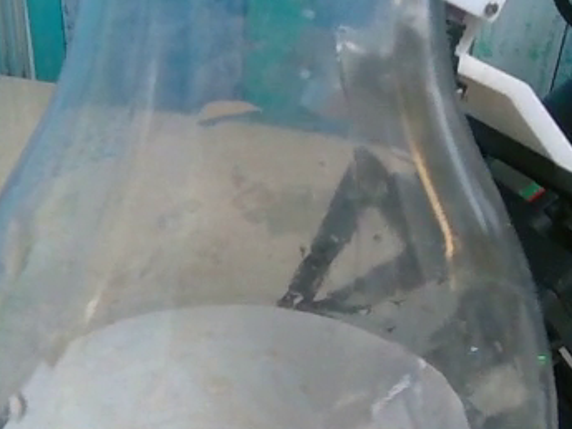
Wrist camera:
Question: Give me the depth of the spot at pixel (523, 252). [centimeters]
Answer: 17.2

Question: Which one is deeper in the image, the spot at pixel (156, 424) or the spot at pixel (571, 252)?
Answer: spot at pixel (571, 252)

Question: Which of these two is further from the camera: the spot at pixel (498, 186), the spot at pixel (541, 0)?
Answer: spot at pixel (541, 0)

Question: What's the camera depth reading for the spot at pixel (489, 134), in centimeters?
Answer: 18.7

